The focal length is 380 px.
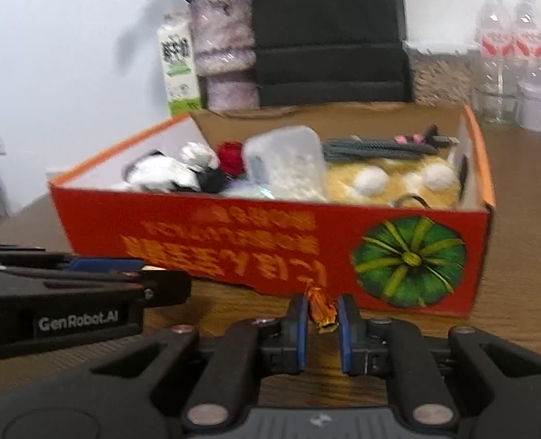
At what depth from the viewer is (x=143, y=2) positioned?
31.72 inches

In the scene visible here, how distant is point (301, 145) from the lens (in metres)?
0.270

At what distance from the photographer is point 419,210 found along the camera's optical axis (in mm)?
170

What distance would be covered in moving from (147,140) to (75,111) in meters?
0.866

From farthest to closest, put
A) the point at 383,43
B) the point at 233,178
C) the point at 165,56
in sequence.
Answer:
1. the point at 165,56
2. the point at 383,43
3. the point at 233,178

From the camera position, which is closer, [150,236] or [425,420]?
[425,420]

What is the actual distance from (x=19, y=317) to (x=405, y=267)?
0.175 meters

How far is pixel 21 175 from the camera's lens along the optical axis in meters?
1.400

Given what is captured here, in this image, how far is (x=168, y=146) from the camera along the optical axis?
428 mm

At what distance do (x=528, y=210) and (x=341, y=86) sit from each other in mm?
396

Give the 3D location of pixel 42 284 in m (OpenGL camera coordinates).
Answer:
(-0.078, -0.022, -0.112)

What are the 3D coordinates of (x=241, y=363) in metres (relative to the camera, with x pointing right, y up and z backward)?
(-0.006, -0.029, -0.075)

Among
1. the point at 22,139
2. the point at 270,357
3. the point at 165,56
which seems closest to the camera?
the point at 270,357

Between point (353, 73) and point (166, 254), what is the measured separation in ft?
1.503

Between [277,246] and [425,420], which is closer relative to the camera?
[425,420]

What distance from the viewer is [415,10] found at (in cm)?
58.2

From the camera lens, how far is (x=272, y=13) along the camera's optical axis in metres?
0.592

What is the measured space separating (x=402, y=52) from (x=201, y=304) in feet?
1.612

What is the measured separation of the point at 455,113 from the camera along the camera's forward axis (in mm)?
344

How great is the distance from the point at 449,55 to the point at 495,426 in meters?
0.590

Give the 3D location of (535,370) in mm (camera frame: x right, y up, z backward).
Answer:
(54, -32, -61)

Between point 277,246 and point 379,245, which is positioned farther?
point 277,246

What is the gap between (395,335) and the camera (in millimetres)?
88
